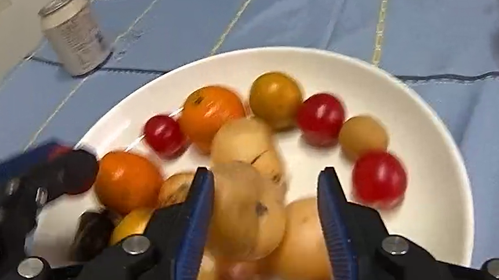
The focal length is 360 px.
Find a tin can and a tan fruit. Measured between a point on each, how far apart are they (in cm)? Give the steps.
Tin can: pixel (68, 24), depth ≈ 34.3 cm
Tan fruit: pixel (361, 136), depth ≈ 19.5 cm
Difference in the image plane ≈ 28.7 cm
Depth difference = 34.3 − 19.5 = 14.8 cm
Straight-line distance = √(difference in the image plane² + depth difference²) = √(28.7² + 14.8²) = 32.3 cm
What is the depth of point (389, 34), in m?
0.304
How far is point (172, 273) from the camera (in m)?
0.071
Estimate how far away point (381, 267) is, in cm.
7.2
